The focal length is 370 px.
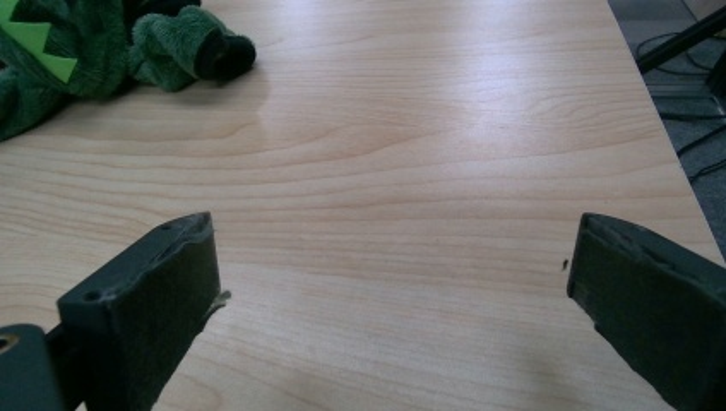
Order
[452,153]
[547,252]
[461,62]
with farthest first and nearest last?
[461,62] > [452,153] > [547,252]

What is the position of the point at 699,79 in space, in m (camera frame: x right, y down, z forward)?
(1.055, -0.393, 1.159)

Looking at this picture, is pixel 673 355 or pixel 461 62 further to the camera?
pixel 461 62

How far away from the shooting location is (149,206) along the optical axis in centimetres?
17.3

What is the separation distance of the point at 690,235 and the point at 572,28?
15.1 cm

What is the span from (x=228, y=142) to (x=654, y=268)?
18.5 cm

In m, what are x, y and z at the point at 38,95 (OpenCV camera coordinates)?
(-0.201, -0.068, 0.229)

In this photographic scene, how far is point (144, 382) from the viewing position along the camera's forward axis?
0.06 metres

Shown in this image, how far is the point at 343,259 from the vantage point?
0.459 feet

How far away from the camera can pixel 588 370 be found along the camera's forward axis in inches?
4.11

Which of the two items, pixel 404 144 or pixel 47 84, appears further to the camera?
pixel 47 84

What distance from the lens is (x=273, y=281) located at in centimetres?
13.8

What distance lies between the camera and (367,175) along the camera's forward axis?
6.56 inches

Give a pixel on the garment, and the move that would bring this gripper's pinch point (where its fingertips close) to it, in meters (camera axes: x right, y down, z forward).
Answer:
[105,52], offset (-0.168, -0.101, 0.116)

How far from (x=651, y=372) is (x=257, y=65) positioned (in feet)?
0.82

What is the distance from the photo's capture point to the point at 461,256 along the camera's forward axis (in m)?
0.13

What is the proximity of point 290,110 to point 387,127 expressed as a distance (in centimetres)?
5.9

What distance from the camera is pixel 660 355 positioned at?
0.07m
